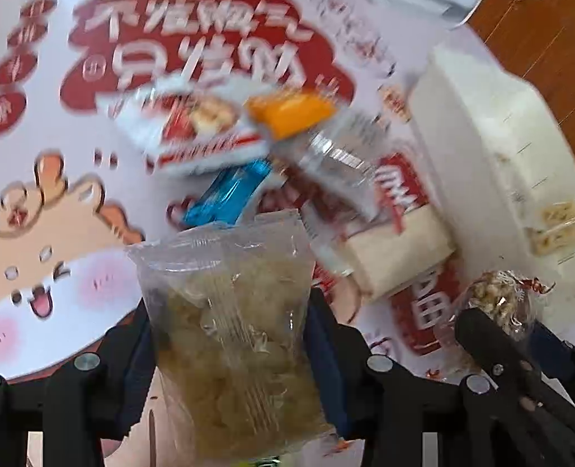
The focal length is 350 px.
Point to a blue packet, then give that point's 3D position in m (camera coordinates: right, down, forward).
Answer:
(231,196), at (-0.041, -0.027, 0.246)

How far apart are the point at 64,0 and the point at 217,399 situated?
50.0 cm

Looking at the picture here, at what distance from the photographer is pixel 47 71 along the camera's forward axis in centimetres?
26.1

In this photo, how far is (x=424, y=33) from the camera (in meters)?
0.509

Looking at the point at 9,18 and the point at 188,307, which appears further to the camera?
the point at 9,18

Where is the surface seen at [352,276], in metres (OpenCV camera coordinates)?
(0.052, 0.034, 0.270)

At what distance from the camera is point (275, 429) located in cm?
9.8

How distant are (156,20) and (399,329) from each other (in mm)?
418

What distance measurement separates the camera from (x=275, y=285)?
10.7 centimetres

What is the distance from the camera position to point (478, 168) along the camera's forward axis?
28.1 cm

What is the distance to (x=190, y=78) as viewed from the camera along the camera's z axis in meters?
0.306

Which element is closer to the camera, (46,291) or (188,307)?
(188,307)

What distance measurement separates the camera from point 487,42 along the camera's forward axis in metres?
1.640

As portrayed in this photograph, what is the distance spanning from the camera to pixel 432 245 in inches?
11.71

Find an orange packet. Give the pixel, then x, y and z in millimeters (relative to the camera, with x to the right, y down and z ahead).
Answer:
(292,112), at (5, -81, 222)

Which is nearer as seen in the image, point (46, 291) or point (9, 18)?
point (46, 291)

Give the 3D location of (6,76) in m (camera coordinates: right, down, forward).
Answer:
(-0.290, -0.166, 0.243)

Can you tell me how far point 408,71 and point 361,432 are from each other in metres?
0.477

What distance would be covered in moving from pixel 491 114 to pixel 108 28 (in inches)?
21.31
